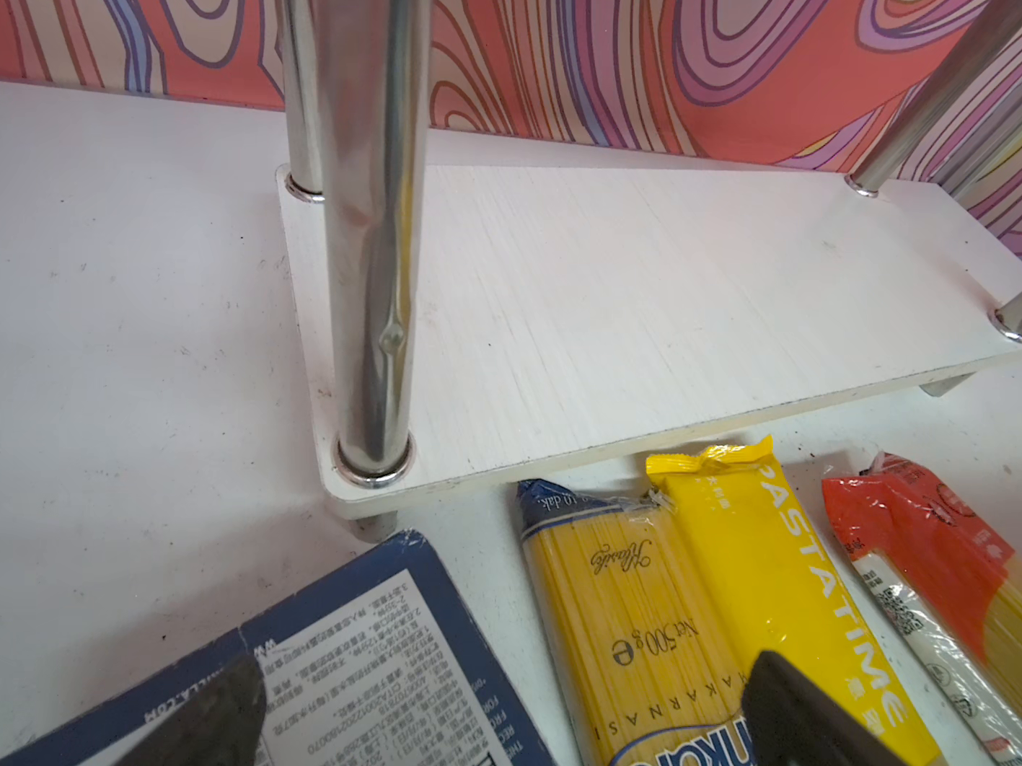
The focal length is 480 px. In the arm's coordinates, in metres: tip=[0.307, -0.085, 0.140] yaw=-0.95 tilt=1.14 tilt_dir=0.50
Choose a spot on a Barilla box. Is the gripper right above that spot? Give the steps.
Barilla box: at (404, 759)
Going straight down, the gripper lands at: (452, 725)
Offset right in the image ~ -0.013 m
Offset up in the image ~ -0.008 m
Image right, in the arm's axes = (cos(yaw), sin(yaw)) = (cos(-0.95), sin(-0.95)) = (0.582, -0.813)
Image up, in the arm's axes = (-sin(yaw), cos(yaw)) = (0.813, 0.582)
Move = offset right * image right + offset up * image up = -0.013 * (0.582, -0.813) + (-0.008) * (0.813, 0.582) = (-0.014, 0.006) m
Target = tip + move = (0.307, -0.085) + (-0.014, 0.006) = (0.293, -0.079) m
Distance to move = sqrt((-0.014)**2 + 0.006**2) = 0.015 m
Lined up (within 0.02 m)? 0.015 < 0.02, so yes
